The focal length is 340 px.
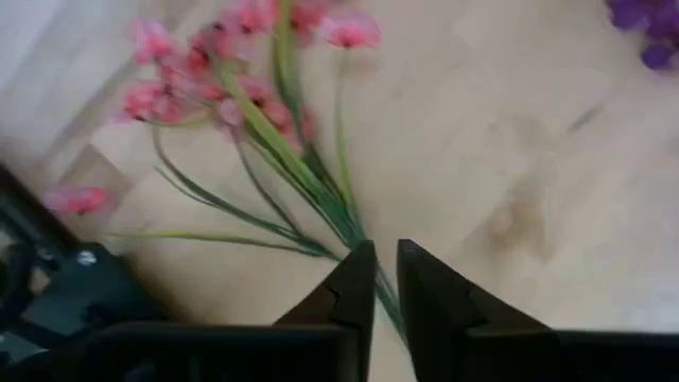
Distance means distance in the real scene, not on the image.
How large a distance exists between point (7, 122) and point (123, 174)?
9.4 centimetres

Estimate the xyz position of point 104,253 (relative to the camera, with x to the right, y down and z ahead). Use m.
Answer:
(-0.150, 0.037, 0.214)

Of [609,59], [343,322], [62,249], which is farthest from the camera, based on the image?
[62,249]

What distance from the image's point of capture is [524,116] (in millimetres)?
209

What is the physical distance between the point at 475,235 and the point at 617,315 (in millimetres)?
98

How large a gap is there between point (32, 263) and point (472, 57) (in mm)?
310

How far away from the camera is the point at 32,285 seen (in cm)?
22.7

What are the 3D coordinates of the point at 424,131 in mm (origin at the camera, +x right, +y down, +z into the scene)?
(51, -40, 215)

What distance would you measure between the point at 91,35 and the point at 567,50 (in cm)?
31.0

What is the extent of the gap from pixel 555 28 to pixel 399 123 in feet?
0.358

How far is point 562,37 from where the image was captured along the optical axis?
20.5cm

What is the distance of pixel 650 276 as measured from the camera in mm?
205

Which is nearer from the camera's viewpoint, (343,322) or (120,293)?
(343,322)

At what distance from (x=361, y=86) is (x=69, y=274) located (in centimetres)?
21.8

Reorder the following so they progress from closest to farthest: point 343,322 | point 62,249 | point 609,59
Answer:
point 343,322
point 609,59
point 62,249

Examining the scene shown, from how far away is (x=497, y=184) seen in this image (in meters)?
0.212

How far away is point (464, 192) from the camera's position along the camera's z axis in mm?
214

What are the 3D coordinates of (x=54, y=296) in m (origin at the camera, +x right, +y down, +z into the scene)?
(-0.181, 0.064, 0.214)

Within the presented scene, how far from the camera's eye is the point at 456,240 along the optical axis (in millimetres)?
215

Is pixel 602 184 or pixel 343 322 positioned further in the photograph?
pixel 602 184

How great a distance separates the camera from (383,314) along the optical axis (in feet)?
0.724

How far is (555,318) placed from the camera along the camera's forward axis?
0.211 meters
